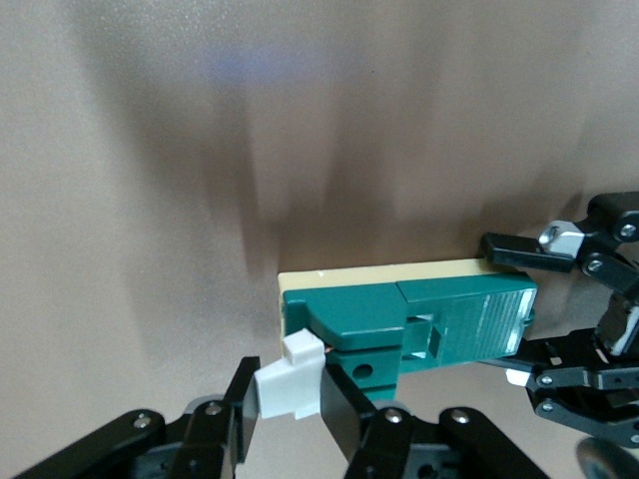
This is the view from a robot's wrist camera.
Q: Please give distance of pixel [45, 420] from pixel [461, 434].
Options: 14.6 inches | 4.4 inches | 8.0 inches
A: 8.0 inches
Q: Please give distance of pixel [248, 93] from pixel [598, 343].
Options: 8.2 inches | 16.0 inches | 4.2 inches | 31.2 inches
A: 8.2 inches
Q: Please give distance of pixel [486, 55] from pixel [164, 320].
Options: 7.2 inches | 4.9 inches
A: 7.2 inches
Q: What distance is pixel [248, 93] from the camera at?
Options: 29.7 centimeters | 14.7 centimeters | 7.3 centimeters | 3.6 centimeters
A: 14.7 centimeters
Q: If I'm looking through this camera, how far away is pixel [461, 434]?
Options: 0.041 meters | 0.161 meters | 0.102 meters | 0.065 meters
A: 0.102 meters
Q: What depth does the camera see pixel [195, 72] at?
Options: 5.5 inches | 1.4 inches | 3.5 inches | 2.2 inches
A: 5.5 inches
